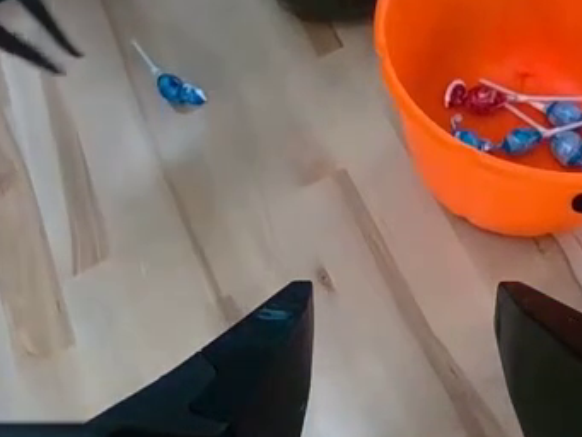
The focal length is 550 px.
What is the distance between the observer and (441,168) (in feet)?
0.94

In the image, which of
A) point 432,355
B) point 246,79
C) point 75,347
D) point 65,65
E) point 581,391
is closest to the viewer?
point 581,391

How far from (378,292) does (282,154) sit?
126 mm

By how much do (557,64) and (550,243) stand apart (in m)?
0.13

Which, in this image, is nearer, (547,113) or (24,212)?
(547,113)

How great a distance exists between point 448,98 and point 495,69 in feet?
0.14

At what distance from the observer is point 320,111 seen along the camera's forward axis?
1.382 feet

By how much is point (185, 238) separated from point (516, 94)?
257mm

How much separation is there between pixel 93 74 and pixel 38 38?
0.05 metres

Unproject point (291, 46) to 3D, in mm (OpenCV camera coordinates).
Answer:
(1, -137, 448)

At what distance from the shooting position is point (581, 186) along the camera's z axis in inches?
9.08

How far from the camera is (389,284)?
0.36 m

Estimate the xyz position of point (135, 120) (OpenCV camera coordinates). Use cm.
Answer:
(-11.9, -7.7, 45.5)

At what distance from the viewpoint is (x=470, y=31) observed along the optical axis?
14.16 inches

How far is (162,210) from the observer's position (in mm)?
421

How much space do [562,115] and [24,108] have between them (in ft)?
1.37

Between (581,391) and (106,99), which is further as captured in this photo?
(106,99)

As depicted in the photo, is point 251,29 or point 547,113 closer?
point 547,113

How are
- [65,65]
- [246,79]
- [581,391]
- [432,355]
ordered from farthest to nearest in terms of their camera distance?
[65,65]
[246,79]
[432,355]
[581,391]

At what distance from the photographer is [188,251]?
0.41 metres

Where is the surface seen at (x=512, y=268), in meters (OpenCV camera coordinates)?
(0.145, 0.033, 0.348)

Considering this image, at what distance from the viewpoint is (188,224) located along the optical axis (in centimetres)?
41.2

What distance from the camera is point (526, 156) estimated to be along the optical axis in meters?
0.36
